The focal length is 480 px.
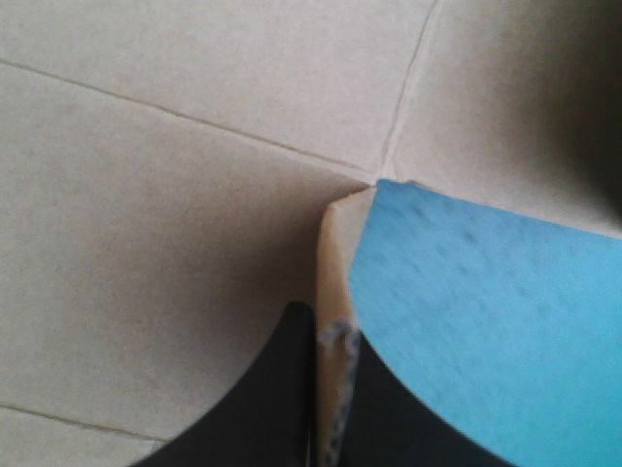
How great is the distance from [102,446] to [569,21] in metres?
0.205

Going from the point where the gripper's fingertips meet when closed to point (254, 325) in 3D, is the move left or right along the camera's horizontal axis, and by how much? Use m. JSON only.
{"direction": "left", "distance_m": 0.020}

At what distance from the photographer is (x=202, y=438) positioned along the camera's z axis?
65 millimetres

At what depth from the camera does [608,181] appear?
0.163 metres

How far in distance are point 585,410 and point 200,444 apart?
0.600 feet

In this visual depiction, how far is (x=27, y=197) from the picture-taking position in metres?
0.141

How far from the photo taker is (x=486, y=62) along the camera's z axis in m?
0.149

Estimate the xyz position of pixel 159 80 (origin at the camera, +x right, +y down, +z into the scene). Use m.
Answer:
(-0.043, -0.037, 0.138)

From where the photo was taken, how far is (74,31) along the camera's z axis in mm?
132

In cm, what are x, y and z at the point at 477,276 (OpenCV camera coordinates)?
(5.9, 2.3, 16.9)

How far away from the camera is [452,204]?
161 mm

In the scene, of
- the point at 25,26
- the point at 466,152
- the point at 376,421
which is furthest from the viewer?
the point at 466,152

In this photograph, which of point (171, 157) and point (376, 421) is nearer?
point (376, 421)

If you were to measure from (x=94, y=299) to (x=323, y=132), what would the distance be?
0.289 feet

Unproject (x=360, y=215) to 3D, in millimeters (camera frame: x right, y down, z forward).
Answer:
(16, 1, 154)

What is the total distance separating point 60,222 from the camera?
0.473 ft

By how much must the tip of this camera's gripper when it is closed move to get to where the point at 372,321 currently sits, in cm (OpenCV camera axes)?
(2.1, 0.6, 4.6)

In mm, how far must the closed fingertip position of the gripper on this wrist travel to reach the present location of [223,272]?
45

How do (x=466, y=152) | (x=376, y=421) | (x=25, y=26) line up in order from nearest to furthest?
(x=376, y=421)
(x=25, y=26)
(x=466, y=152)

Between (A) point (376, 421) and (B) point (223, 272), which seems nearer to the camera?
(A) point (376, 421)

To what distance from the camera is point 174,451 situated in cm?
6.2

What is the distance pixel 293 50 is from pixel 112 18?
50mm

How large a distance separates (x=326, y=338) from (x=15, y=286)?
0.343 feet

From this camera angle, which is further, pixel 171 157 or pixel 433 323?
pixel 433 323

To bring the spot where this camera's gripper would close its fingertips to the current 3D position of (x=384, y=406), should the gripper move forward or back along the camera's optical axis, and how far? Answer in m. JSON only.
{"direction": "back", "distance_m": 0.048}

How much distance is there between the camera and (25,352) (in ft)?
0.502

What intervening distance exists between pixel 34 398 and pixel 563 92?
0.644 feet
